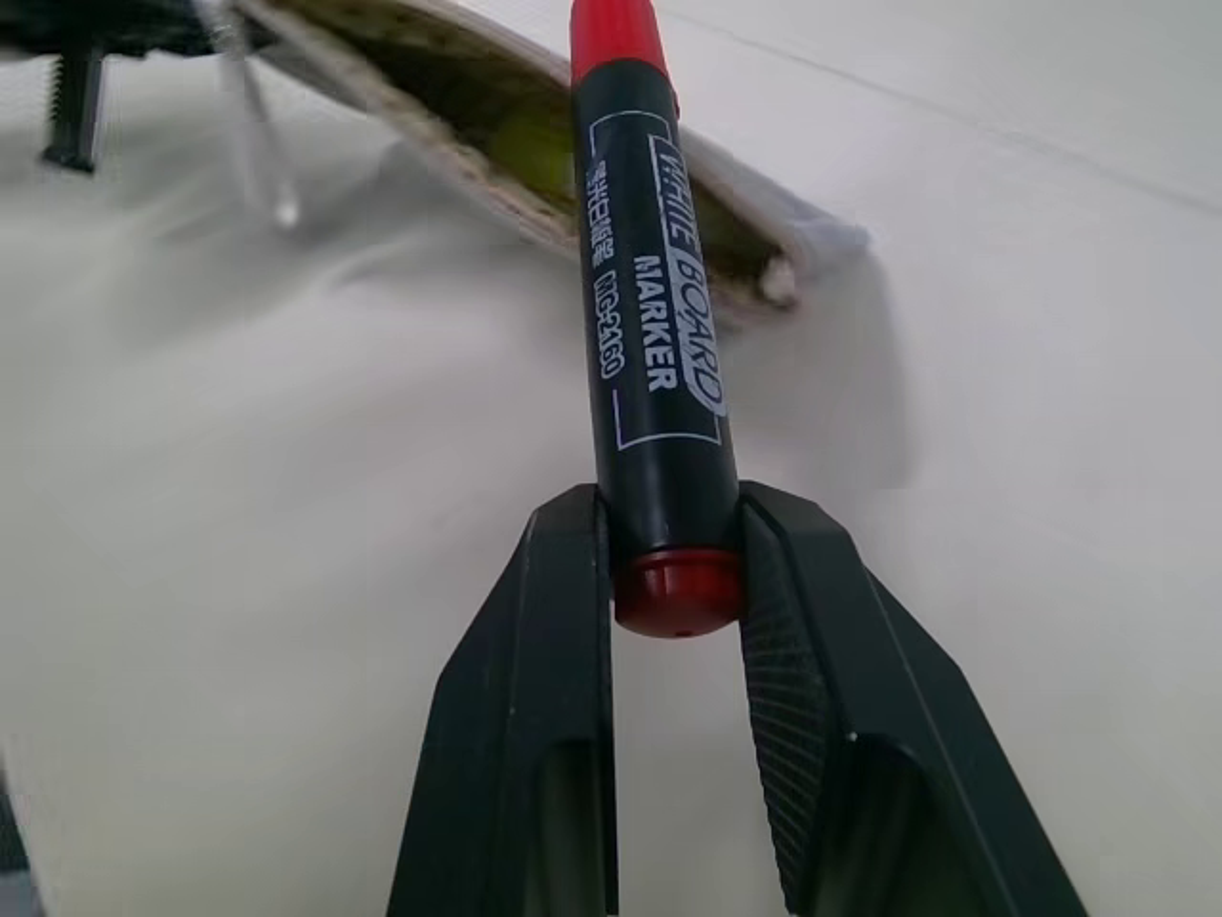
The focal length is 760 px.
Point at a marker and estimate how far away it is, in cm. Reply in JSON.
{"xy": [669, 478], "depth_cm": 9.1}
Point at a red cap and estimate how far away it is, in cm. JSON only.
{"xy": [673, 593], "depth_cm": 8.5}
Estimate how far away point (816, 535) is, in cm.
7.8
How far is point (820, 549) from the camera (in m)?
0.08
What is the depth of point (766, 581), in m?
0.08
